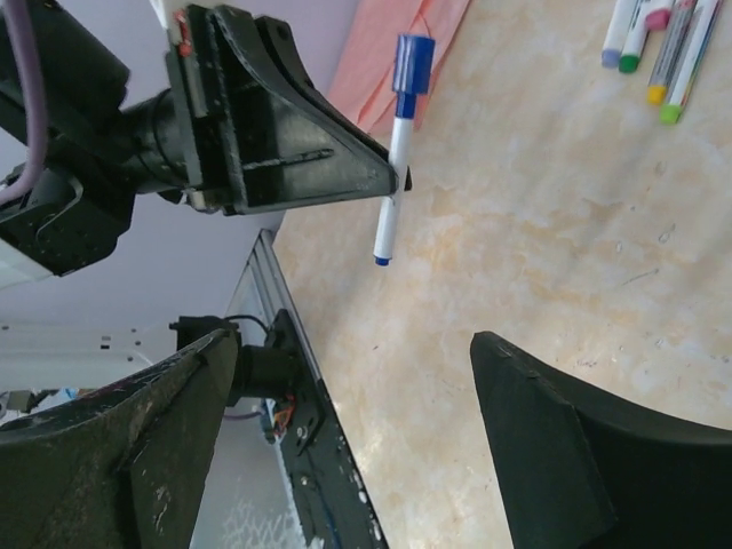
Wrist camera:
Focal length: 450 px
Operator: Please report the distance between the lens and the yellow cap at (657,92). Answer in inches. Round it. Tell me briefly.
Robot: The range from the camera to the yellow cap at (657,92) is 10 in.
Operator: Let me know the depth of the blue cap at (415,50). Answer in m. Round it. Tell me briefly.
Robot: The blue cap at (415,50) is at a depth of 0.19 m.
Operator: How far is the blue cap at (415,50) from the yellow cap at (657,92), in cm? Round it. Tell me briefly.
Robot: The blue cap at (415,50) and the yellow cap at (657,92) are 15 cm apart.
